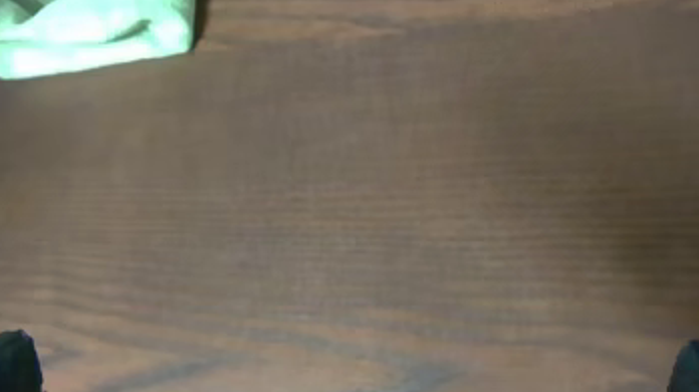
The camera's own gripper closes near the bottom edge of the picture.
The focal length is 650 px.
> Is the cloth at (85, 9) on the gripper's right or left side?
left
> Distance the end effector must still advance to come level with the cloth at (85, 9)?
31.0 cm
